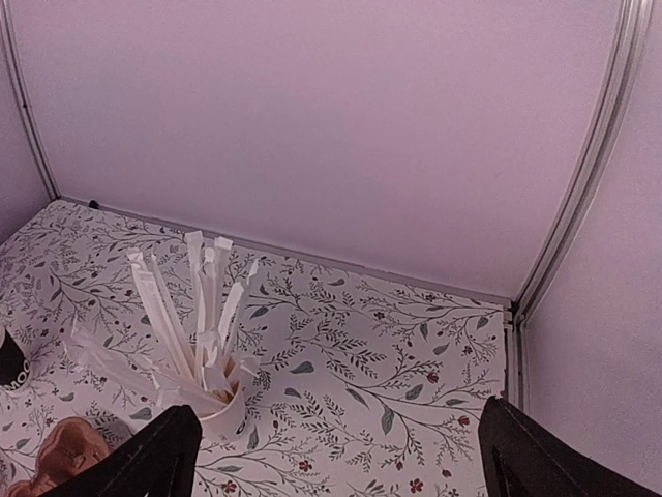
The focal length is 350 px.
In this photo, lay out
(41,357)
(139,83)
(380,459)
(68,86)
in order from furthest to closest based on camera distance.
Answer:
(68,86) > (139,83) > (41,357) > (380,459)

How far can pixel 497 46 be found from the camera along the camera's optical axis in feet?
1.133

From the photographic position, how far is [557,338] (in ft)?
1.337

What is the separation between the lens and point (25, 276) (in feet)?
1.766

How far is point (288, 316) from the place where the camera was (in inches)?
20.24

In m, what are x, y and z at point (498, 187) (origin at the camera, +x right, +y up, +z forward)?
(0.234, 0.082, 0.457)

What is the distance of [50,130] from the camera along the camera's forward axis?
2.167ft

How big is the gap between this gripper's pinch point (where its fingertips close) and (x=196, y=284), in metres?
0.231

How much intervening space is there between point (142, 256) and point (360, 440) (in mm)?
311

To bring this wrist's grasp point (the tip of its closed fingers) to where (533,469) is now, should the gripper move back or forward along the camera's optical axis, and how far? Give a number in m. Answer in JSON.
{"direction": "back", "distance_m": 0.029}

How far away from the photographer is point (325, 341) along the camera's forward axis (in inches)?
18.98

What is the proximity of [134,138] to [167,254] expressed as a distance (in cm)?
24.0

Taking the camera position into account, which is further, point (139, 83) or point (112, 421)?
point (139, 83)

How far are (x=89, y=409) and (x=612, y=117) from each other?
0.777m

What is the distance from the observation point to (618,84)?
0.297m

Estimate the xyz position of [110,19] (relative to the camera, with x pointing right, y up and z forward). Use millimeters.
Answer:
(-395, 402, 449)

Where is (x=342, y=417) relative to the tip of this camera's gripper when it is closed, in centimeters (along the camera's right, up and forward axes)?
(1.1, -15.6, 29.9)

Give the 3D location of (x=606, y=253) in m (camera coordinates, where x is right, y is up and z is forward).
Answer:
(0.321, -0.008, 0.326)

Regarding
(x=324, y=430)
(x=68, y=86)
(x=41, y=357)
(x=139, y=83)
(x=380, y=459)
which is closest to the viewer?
(x=380, y=459)

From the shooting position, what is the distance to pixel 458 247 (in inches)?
21.20

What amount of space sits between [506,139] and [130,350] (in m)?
0.604

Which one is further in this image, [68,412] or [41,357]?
[41,357]

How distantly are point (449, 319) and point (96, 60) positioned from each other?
31.06 inches

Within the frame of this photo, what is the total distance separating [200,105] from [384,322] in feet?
1.475

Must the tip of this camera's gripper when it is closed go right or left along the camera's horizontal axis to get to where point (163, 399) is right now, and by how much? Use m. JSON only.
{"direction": "left", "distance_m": 0.117}

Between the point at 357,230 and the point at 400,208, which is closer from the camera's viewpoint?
the point at 400,208

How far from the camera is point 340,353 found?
467 millimetres
